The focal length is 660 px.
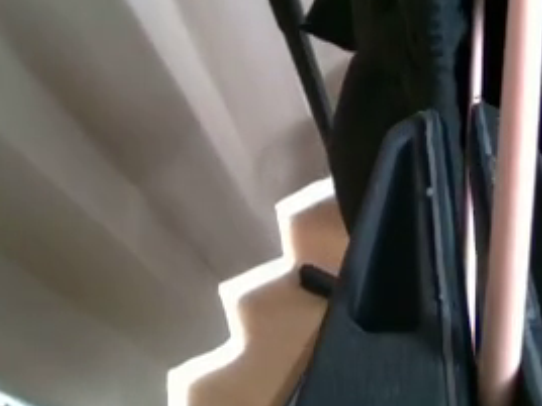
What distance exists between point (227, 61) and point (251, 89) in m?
0.09

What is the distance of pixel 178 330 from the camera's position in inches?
45.61

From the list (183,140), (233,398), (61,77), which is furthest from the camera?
(233,398)

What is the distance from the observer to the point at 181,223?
1.13 m

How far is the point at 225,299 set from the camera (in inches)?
51.57

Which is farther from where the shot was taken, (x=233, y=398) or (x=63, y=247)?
(x=233, y=398)

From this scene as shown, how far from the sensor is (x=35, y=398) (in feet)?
2.98

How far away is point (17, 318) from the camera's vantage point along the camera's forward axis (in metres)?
0.87

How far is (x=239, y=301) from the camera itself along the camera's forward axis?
4.386 ft

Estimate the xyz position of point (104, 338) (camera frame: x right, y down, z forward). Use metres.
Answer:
(-0.238, 0.199, 1.056)

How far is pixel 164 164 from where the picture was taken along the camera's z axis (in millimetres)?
1007

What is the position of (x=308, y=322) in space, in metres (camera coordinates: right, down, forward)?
(0.077, 0.225, 1.270)

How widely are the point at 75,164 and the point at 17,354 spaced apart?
234 millimetres

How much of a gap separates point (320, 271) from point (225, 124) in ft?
1.18

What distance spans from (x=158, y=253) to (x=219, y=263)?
241 millimetres

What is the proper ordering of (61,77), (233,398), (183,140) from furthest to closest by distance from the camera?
(233,398), (183,140), (61,77)

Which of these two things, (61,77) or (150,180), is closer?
(61,77)

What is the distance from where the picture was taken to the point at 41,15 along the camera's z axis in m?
0.76

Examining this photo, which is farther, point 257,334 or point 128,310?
point 257,334

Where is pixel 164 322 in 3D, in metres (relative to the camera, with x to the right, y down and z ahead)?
(-0.162, 0.190, 1.124)

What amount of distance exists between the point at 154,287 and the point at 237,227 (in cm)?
20.9

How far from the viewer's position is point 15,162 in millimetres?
750

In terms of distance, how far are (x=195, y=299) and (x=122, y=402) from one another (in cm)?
18.6
